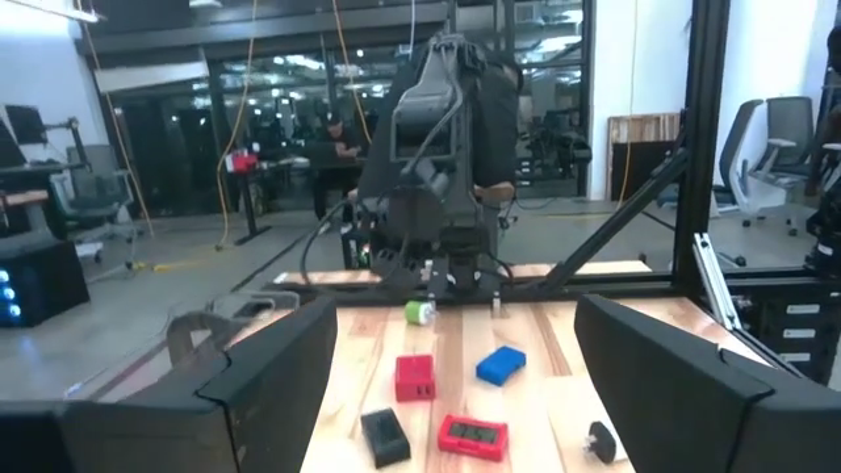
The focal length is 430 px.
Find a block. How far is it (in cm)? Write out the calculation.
Pixel: (414, 376)
Edges: (412, 354), (416, 402)
Size in the image = √((416 − 412)² + (402 − 354)²) = 48 px
True size ≈ 5.7 cm
Depth = focal length × true size ÷ size in the image = 430 × 5.7 ÷ 48 = 51.1 cm
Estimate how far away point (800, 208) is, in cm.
344.9
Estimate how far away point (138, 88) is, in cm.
458.0
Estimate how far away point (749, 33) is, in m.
3.45
